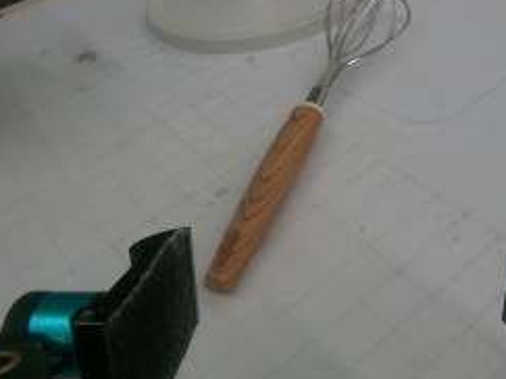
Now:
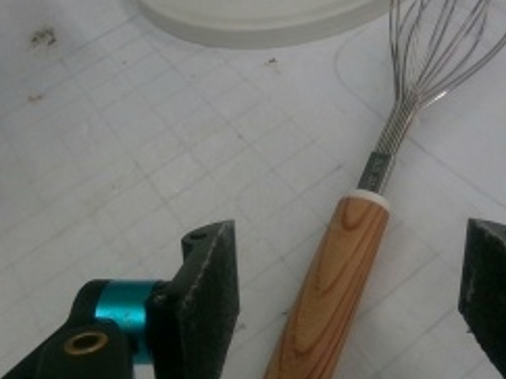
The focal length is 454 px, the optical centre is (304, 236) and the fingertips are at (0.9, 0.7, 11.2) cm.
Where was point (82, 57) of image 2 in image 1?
[115, 65]
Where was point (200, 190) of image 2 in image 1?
[200, 127]
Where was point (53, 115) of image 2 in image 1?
[94, 97]
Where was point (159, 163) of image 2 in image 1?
[171, 116]
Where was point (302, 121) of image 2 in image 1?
[270, 87]
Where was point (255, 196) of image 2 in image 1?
[237, 127]
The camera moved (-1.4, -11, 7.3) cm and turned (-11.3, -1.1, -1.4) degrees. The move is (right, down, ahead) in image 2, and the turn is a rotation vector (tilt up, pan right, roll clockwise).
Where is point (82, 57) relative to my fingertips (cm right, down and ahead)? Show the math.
Match in image 1: (115, 65)
Lens distortion: small
Without the rotation = (115, 65) rotated by (11.3, 1.1, 1.4) degrees = (112, -50)
Parallax in y = -50 - 57 = -107 px
Pixels from centre = -50 - 236 = -286 px
Depth = (focal length * move down - pixels from centre * move ahead) / parallax = (454 * (-11) - (-286) * 7.3) / (-107) = (-4994 - (-2087.8)) / (-107) = -2906.2 / (-107) = 27.2 cm
Right of the camera: about -13.4 cm
Down from the camera: about -10.8 cm
From the fingertips = (right, down, depth) - fingertips = (-13.4, -10.8, 27.2) - (0.9, 0.7, 11.2) = (-14.3, -11.5, 16.0) cm
Between the fingers? no
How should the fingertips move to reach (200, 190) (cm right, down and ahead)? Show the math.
Match in image 1: (200, 127)
Lens distortion: small
Without the rotation = (200, 127) rotated by (11.3, 1.1, 1.4) degrees = (206, 24)
Parallax in y = 24 - 190 = -166 px
Pixels from centre = 24 - 236 = -212 px
Depth = (focal length * move down - pixels from centre * move ahead) / parallax = (454 * (-11) - (-212) * 7.3) / (-166) = (-4994 - (-1547.6)) / (-166) = -3446.4 / (-166) = 20.8 cm
Right of the camera = (x - centre x) * depth / focal length = (200 - 304) * 20.8 / 454 = -4.8 cm
Down from the camera = (y - centre y) * depth / focal length = (190 - 236) * 20.8 / 454 = -2.1 cm
From the fingertips = (right, down, depth) - fingertips = (-4.8, -2.1, 20.8) - (0.9, 0.7, 11.2) = (-5.7, -2.8, 9.6) cm
Between the fingers? no
